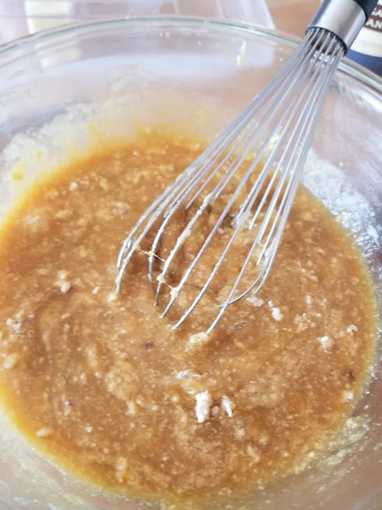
| farthest of the surface at column 78, row 140 and the whisk wire loop at column 223, row 163 | the surface at column 78, row 140 |
| the surface at column 255, row 33 distance from viewpoint | 0.360 metres |
| the whisk wire loop at column 223, row 163 to the surface at column 137, row 435 straight line | 0.114 metres |
| the surface at column 368, row 252 distance to camera | 0.346 metres |
| estimated depth of the surface at column 137, row 435 | 0.281 metres |
